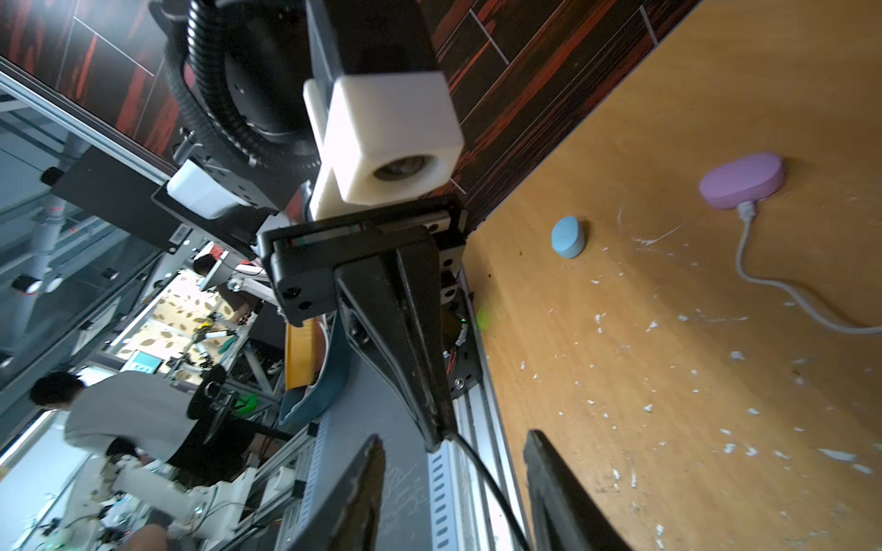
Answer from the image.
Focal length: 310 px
Does a 7.5 cm opening suffice to grasp the pink adapter across its width? Yes or no?
Answer:
Yes.
Report the depth value at the pink adapter. No need to be exact.
Answer:
29 cm.
